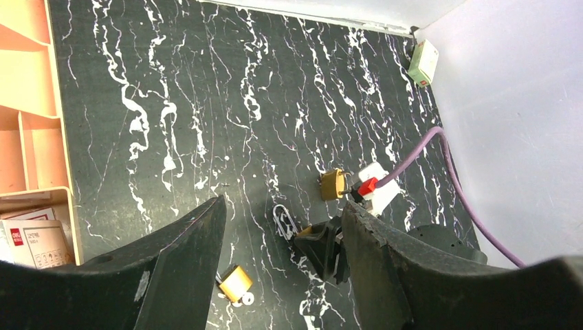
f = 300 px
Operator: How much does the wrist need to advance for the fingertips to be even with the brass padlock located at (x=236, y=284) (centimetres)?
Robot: 4.6 cm
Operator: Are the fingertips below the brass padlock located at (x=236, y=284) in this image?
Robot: No
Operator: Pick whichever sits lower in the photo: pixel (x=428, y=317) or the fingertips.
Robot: Pixel (x=428, y=317)
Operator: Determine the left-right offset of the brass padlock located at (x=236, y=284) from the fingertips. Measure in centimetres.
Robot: Left: 6.2 cm
